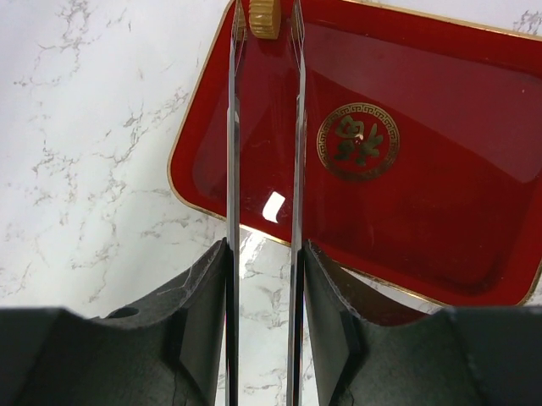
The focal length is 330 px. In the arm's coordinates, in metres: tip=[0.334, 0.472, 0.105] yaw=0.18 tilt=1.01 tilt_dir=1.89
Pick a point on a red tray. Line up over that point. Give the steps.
Red tray: at (426, 205)
Going straight down, the gripper lands at: (292, 249)
Gap right in the picture: about 0.088 m
Gap up in the picture: about 0.028 m
Picture right, in the arm's axes = (cos(yaw), sin(yaw)) = (cos(0.18), sin(0.18)) = (0.984, 0.179)
Picture up, in the arm's axes = (-sin(yaw), cos(yaw)) = (-0.179, 0.984)
Move = gap right * picture right + gap up * picture up = 0.088 * (0.984, 0.179) + 0.028 * (-0.179, 0.984) = (0.082, 0.043) m
Goal = tip + move = (0.334, 0.472) + (0.082, 0.043) = (0.416, 0.515) m
Length of the move = sqrt(0.082^2 + 0.043^2) = 0.093 m
Lined up already (within 0.02 m)? 0.093 >= 0.02, so no
